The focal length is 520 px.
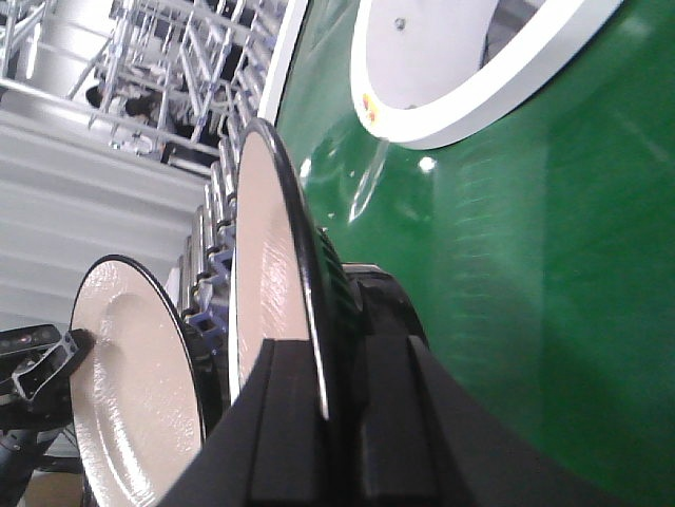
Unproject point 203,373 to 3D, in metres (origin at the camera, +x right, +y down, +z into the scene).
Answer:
(-0.081, 0.082, 0.316)

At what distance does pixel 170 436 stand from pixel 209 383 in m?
0.059

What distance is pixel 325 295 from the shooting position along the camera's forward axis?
0.107 meters

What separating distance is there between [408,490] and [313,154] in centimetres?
96.6

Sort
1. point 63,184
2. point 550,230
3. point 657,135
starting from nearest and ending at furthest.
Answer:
point 657,135 → point 550,230 → point 63,184

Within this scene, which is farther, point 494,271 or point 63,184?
point 63,184

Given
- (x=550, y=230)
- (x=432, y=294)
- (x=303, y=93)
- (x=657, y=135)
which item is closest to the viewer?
(x=657, y=135)

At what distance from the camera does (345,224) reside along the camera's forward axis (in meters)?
0.802

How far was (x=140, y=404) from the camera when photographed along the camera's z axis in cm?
38.4

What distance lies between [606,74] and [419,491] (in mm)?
435

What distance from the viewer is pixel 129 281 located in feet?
1.212

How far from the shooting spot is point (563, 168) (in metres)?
0.435

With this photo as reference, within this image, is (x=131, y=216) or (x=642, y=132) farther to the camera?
(x=131, y=216)

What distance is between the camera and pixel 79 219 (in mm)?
2333

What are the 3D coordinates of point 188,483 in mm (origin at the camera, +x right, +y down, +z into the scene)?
(-22, 36, 77)

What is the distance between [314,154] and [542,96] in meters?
0.584

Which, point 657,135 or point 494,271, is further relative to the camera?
point 494,271

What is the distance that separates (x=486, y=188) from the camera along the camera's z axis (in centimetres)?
51.6

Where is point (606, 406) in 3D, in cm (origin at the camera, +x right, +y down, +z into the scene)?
(17.8, 11.1, 34.7)

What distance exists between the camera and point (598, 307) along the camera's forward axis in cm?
37.1

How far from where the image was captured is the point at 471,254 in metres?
0.510

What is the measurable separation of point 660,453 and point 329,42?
1.005 m

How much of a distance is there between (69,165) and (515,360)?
88.99 inches
